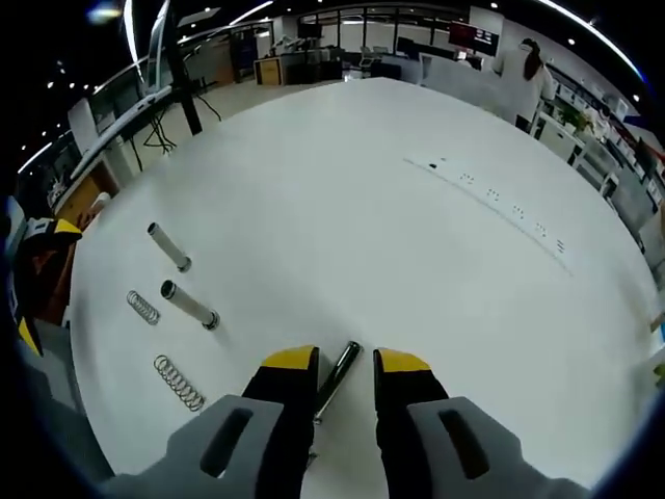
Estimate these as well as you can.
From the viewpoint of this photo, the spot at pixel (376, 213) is 8 in away.
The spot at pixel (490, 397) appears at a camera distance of 4 in.
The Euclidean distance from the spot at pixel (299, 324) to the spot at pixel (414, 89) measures 32 in.
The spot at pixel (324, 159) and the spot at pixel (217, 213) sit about 6 in from each other.
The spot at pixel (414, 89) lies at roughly 23 in from the camera.
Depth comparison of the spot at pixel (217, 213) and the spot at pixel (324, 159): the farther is the spot at pixel (324, 159).
